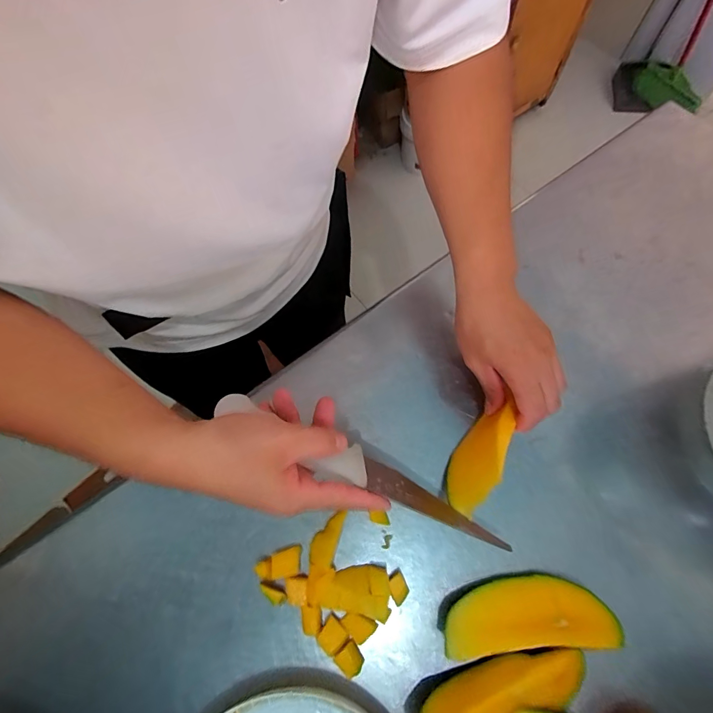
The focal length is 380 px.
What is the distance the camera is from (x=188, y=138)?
0.691 ft

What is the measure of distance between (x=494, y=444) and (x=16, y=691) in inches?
17.12

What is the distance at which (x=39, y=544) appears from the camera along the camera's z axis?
0.350 m

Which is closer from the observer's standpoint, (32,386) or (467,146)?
(32,386)

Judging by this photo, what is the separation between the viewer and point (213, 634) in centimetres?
31.6

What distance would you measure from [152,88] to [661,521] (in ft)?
2.069

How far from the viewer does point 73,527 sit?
358 millimetres

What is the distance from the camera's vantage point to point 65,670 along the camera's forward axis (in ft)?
1.022

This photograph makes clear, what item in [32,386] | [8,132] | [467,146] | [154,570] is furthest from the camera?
[154,570]

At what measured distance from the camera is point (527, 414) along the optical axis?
30.4 centimetres

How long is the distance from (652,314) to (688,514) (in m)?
0.230

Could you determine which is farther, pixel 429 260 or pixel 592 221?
pixel 429 260

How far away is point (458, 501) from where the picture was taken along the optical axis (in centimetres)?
31.2

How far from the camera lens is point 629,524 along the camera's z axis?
0.495 meters

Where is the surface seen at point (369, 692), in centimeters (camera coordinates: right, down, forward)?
(1.0, 26.1, 29.9)

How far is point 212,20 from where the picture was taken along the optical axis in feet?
0.567

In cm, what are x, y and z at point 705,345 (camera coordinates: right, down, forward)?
(35.4, -1.2, 38.9)

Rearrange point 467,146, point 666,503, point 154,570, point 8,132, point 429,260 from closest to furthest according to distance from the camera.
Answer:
1. point 8,132
2. point 467,146
3. point 154,570
4. point 666,503
5. point 429,260

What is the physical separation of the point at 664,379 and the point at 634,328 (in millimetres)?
59

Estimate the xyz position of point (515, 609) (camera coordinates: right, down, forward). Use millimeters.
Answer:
(123, 197, 298)

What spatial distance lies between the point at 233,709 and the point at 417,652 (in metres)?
0.148

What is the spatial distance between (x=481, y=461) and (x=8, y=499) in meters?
1.503

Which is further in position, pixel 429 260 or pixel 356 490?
pixel 429 260
